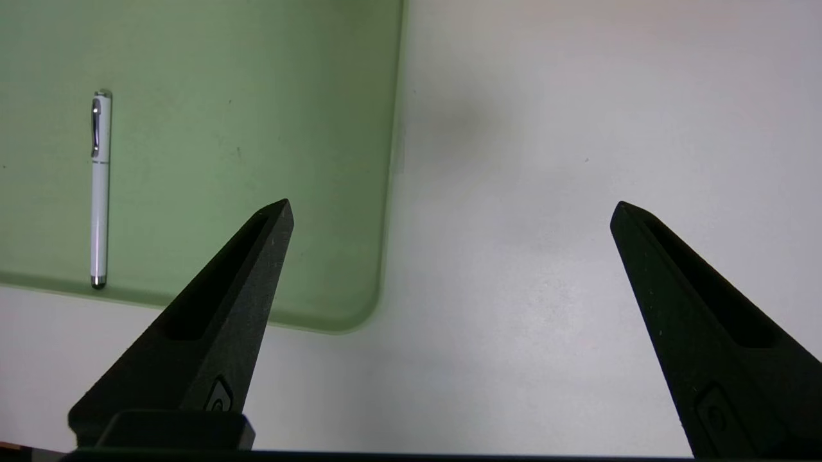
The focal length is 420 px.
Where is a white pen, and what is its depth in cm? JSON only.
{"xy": [99, 192], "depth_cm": 29.2}
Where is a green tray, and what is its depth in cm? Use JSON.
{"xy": [257, 97], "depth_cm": 28.0}
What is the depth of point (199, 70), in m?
0.282
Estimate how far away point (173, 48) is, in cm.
28.2
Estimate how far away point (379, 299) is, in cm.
28.5
